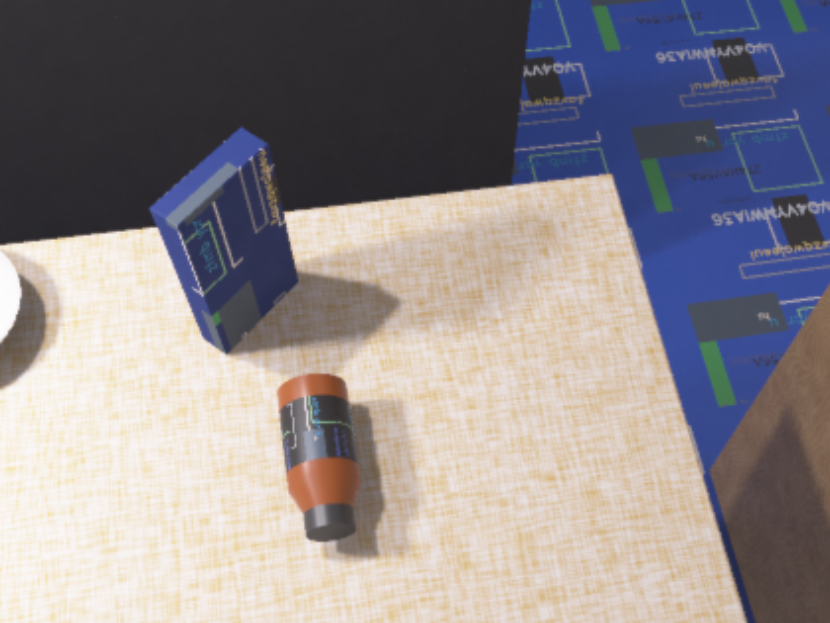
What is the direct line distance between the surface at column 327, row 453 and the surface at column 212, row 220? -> 149 mm.
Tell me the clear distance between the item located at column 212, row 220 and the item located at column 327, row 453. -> 57 mm.
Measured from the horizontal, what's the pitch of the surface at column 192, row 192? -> 1 degree.
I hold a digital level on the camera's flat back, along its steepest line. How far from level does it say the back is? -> 31 degrees.
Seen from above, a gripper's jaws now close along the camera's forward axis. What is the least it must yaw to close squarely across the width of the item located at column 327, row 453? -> 81 degrees.
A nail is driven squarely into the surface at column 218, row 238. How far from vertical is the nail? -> 90 degrees.
